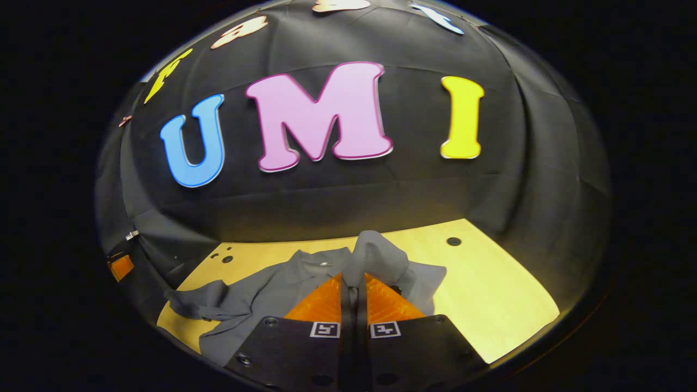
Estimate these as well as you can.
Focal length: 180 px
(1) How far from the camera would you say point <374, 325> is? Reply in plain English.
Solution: Measured from the camera, point <374, 325> is 6.4 centimetres away.
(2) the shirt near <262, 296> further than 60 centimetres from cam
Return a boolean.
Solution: False
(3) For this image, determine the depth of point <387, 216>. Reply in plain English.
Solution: Point <387, 216> lies at roughly 55.9 centimetres from the camera.
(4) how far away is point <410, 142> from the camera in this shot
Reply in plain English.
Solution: Along the camera's viewing axis, point <410, 142> is 42.5 centimetres out.
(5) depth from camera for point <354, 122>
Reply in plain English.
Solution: The depth of point <354, 122> is 39.0 centimetres.
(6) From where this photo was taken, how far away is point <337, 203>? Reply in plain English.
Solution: The camera is separated from point <337, 203> by 51.9 centimetres.
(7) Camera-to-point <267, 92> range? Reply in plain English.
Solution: In camera coordinates, point <267, 92> has a depth of 32.7 centimetres.
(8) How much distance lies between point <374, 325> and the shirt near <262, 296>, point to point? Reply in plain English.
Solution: The direct distance between point <374, 325> and the shirt near <262, 296> works out to 45.0 centimetres.
